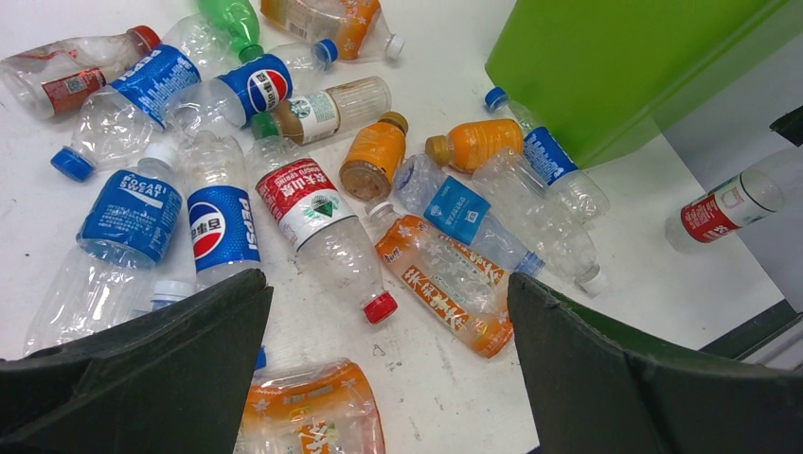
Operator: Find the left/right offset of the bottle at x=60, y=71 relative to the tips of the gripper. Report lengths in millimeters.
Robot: 327 mm to the left
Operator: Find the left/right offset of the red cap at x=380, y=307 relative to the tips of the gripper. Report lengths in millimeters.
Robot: 14 mm to the left
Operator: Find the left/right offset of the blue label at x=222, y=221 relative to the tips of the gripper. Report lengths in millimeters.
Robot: 156 mm to the left
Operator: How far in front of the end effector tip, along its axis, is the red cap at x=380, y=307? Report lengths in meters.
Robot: 0.110 m
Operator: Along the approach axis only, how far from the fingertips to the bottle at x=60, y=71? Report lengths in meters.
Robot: 0.284 m
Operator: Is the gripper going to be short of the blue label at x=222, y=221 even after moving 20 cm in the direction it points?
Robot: No
